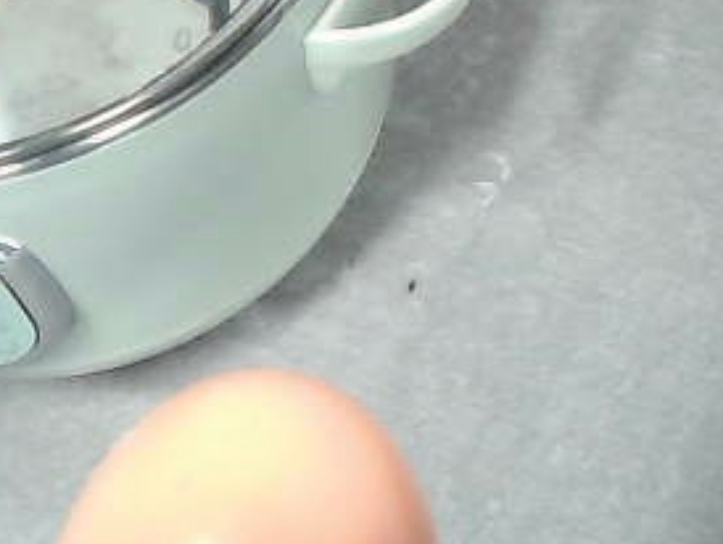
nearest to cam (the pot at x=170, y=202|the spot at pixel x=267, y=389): spot at pixel x=267, y=389
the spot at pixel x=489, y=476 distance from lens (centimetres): 39.2
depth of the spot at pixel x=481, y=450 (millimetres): 397
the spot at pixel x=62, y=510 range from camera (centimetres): 39.0
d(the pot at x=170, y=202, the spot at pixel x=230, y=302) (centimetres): 6.6
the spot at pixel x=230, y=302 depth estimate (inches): 15.2
